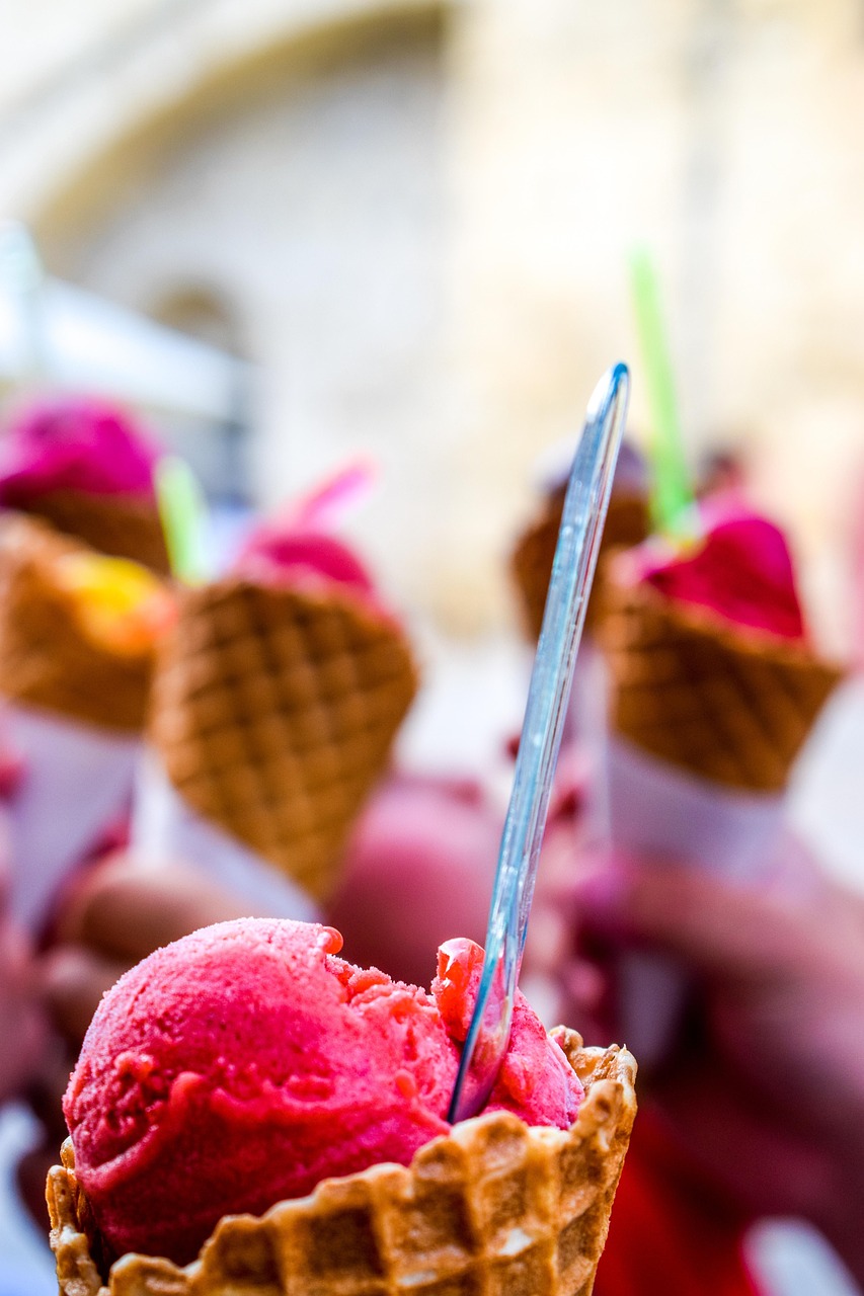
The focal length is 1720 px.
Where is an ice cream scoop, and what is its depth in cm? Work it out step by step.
Position in the image: (273, 1078)
Endpoints: (68, 1121), (535, 1017)
Size in the image = √((535 - 68)² + (1121 - 1017)²) = 478 px
Actual size ≈ 6.1 cm
Depth = focal length × actual size / size in the image = 1720 × 6.1 / 478 = 21.9 cm
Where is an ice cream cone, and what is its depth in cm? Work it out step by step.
Position in the image: (280, 716)
Endpoints: (268, 586), (300, 884)
Size in the image = √((300 - 268)² + (884 - 586)²) = 300 px
Actual size ≈ 6.5 cm
Depth = focal length × actual size / size in the image = 1720 × 6.5 / 300 = 37.3 cm
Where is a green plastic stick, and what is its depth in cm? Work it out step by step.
Position in the image: (661, 408)
Endpoints: (641, 248), (678, 536)
Size in the image = √((678 - 641)² + (536 - 248)²) = 290 px
Actual size ≈ 6.3 cm
Depth = focal length × actual size / size in the image = 1720 × 6.3 / 290 = 37.4 cm
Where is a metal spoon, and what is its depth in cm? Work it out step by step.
Position in the image: (541, 737)
Endpoints: (469, 1116), (619, 365)
Size in the image = √((619 - 469)² + (1116 - 365)²) = 766 px
Actual size ≈ 9.5 cm
Depth = focal length × actual size / size in the image = 1720 × 9.5 / 766 = 21.3 cm
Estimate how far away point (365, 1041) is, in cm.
22.1
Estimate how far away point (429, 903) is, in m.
0.395
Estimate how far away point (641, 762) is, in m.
0.374
